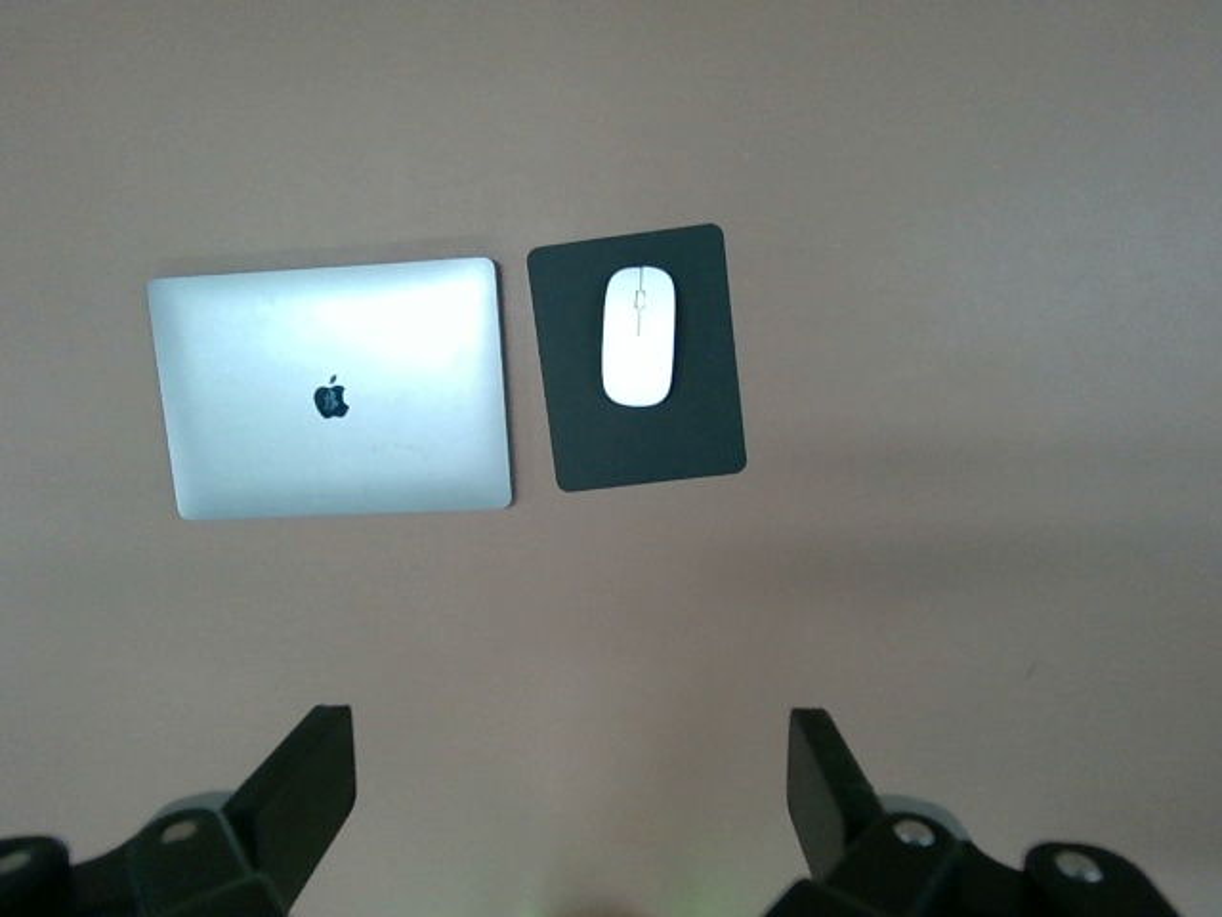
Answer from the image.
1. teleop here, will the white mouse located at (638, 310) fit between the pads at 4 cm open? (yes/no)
no
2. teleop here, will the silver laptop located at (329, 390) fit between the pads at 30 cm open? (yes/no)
yes
